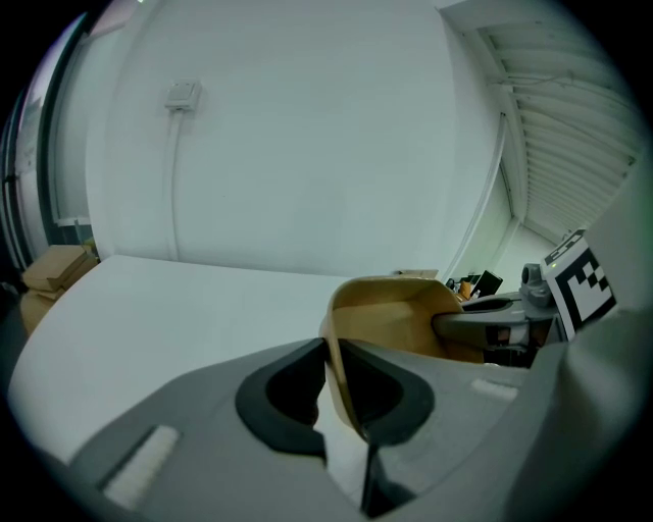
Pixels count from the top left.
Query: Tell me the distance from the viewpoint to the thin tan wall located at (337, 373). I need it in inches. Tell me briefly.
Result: Approximately 3.5in.
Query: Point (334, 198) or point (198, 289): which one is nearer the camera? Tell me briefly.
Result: Point (198, 289) is nearer the lens.
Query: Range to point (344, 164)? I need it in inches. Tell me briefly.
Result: Around 18.3in.
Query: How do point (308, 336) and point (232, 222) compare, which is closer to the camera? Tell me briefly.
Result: Point (308, 336) is the nearer one.
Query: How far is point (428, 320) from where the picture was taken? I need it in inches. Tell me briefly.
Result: Its depth is about 6.3in.
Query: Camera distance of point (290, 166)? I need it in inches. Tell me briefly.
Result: About 16.2in.
